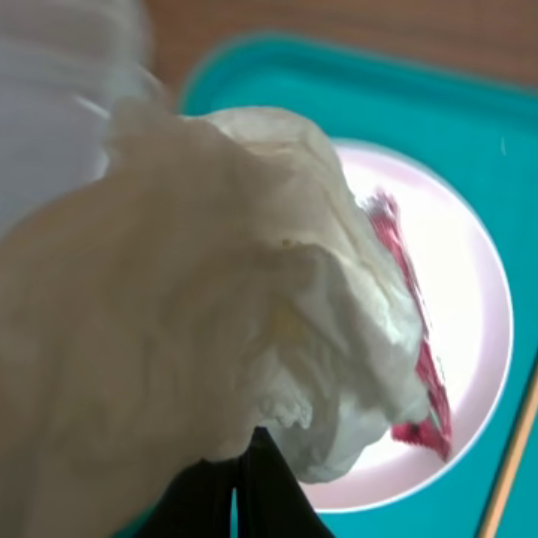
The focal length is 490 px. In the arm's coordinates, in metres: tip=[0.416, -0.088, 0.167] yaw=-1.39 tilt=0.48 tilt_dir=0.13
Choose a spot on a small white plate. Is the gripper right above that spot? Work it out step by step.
Small white plate: at (462, 278)
Going straight down, the gripper lands at: (225, 340)
Error right in the image ≈ 0.126 m
Error up in the image ≈ 0.035 m
Image right, in the arm's axes = (cos(yaw), sin(yaw)) = (cos(-1.39), sin(-1.39)) = (0.180, -0.984)
Image up, in the arm's axes = (-sin(yaw), cos(yaw)) = (0.984, 0.180)
Move = error right * image right + error up * image up = 0.126 * (0.180, -0.984) + 0.035 * (0.984, 0.180) = (0.057, -0.118) m
Goal = tip + move = (0.416, -0.088) + (0.057, -0.118) = (0.473, -0.206) m
Distance to move = sqrt(0.057^2 + (-0.118)^2) = 0.131 m
Lined up (within 0.02 m)? 0.131 >= 0.02, so no
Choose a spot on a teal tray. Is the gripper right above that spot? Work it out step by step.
Teal tray: at (525, 148)
Going straight down, the gripper lands at: (225, 340)
Error right in the image ≈ 0.167 m
Error up in the image ≈ 0.110 m
Image right, in the arm's axes = (cos(yaw), sin(yaw)) = (cos(-1.39), sin(-1.39)) = (0.180, -0.984)
Image up, in the arm's axes = (-sin(yaw), cos(yaw)) = (0.984, 0.180)
Move = error right * image right + error up * image up = 0.167 * (0.180, -0.984) + 0.110 * (0.984, 0.180) = (0.138, -0.145) m
Goal = tip + move = (0.416, -0.088) + (0.138, -0.145) = (0.554, -0.233) m
Distance to move = sqrt(0.138^2 + (-0.145)^2) = 0.200 m
Lined up (within 0.02 m)? 0.200 >= 0.02, so no
